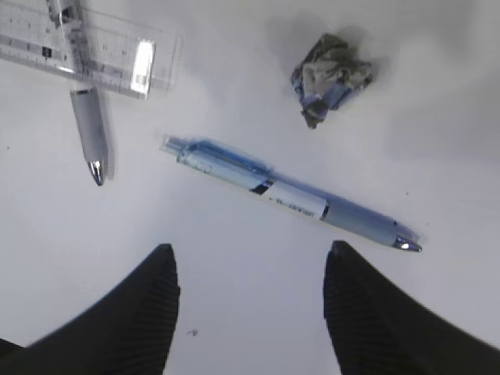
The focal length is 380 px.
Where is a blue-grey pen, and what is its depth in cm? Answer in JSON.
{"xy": [204, 155], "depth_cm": 20.4}
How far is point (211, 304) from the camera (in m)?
0.248
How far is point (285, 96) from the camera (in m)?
0.194
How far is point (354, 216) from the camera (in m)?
0.204
